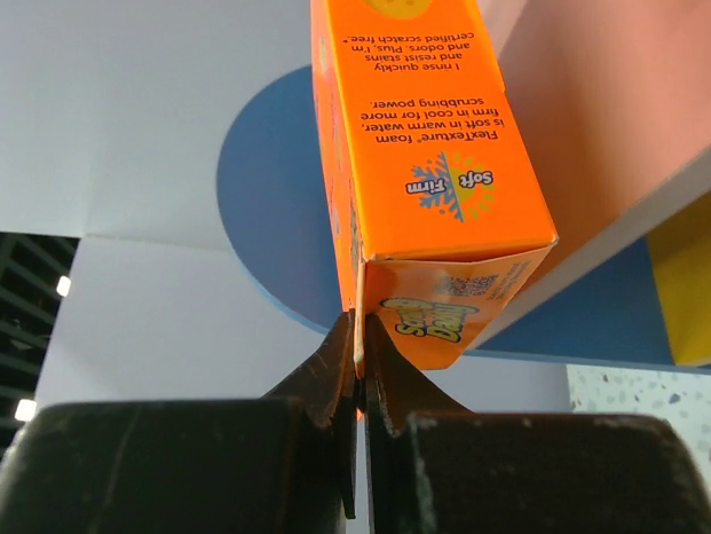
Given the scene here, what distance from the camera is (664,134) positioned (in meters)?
0.096

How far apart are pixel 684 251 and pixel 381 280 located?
22.5 cm

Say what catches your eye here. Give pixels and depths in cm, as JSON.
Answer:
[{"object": "pink board", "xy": [631, 104], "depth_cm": 10.7}]

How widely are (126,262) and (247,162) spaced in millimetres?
658

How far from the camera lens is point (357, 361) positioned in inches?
4.11

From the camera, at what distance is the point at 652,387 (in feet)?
1.981

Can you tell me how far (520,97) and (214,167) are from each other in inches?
20.78

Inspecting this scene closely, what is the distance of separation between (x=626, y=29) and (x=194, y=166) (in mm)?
593

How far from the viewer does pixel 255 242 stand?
0.777 ft

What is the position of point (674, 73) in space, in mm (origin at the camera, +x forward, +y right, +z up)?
(94, 69, 41)

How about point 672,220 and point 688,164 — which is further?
point 672,220

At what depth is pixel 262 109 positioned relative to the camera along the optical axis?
269 millimetres

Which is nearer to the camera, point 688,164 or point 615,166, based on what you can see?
point 688,164

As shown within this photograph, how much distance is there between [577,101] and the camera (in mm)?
130

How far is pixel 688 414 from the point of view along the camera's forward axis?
540 mm

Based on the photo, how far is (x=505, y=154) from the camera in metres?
0.106

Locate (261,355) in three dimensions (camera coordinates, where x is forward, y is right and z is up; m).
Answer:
(0.787, -0.163, -0.155)

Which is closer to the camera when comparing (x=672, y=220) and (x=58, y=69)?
(x=672, y=220)
